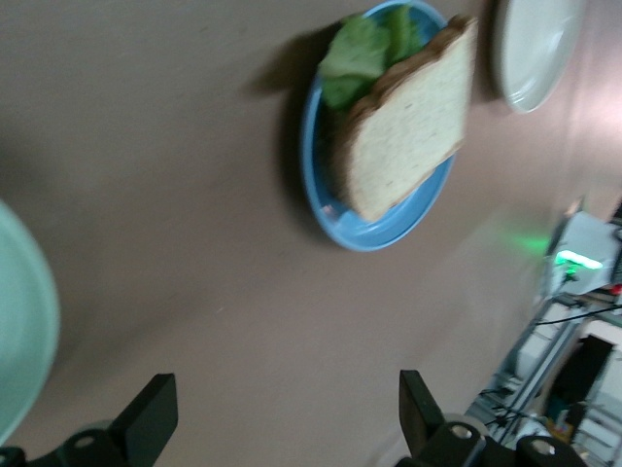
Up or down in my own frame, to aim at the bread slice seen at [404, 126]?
From the wrist cam's viewpoint, getting the tool on the bread slice seen at [404, 126] means going up.
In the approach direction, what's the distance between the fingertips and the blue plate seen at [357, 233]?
The gripper's remaining advance to be level with the blue plate seen at [357, 233] is 190 millimetres.
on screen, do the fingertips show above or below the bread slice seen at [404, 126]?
The fingertips appear below the bread slice seen at [404, 126] in the image.
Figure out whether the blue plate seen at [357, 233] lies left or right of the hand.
The side of the gripper that the blue plate seen at [357, 233] is on is the right.
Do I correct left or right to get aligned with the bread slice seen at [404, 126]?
The side of the gripper that the bread slice seen at [404, 126] is on is the right.
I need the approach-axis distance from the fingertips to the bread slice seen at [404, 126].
Only counting the approach direction, the bread slice seen at [404, 126] is forward of the fingertip plane by 132 millimetres.
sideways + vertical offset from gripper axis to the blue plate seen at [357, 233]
To line the gripper up with the blue plate seen at [357, 233] in its own frame, it should move 50 millimetres right and 49 millimetres up.
